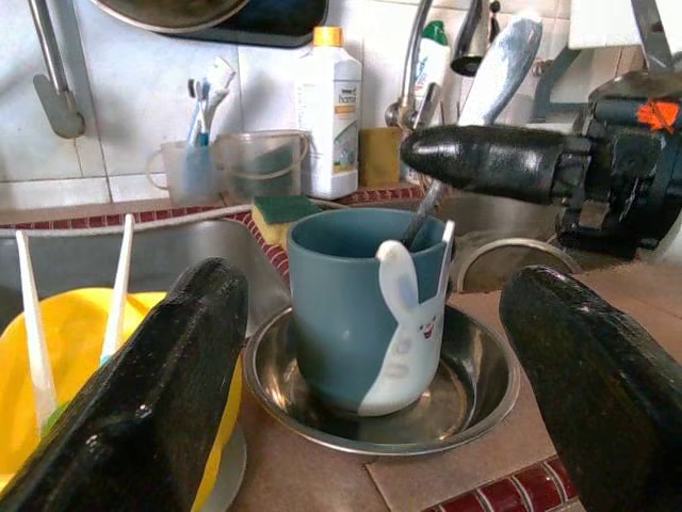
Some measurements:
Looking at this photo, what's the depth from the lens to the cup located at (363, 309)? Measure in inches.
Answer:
7.6in
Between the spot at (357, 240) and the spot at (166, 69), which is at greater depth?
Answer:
the spot at (166, 69)
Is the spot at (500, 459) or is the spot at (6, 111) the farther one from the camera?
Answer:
the spot at (6, 111)
